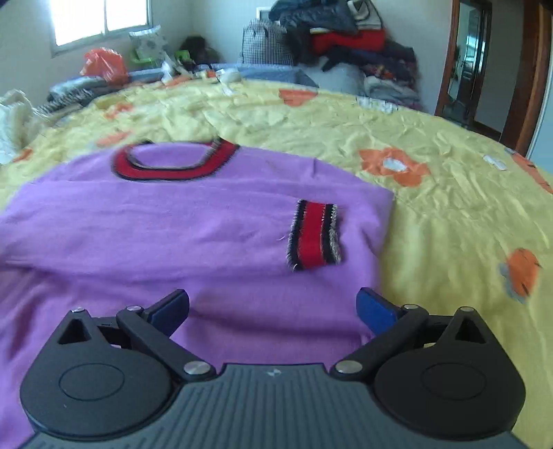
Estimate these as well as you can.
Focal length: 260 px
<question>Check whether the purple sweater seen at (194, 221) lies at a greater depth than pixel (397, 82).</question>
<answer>nope</answer>
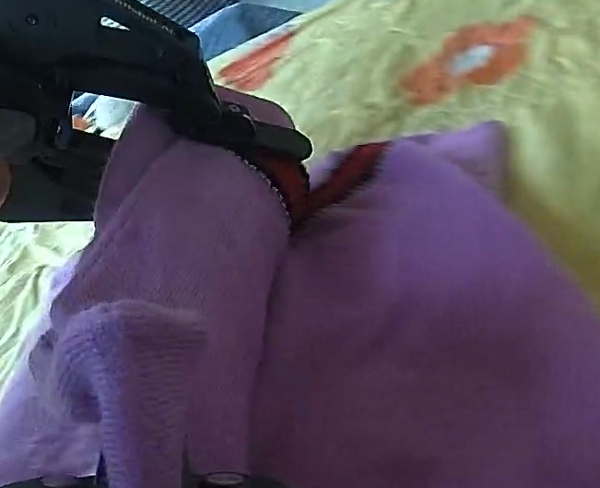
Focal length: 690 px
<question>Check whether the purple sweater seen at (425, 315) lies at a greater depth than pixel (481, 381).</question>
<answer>yep</answer>
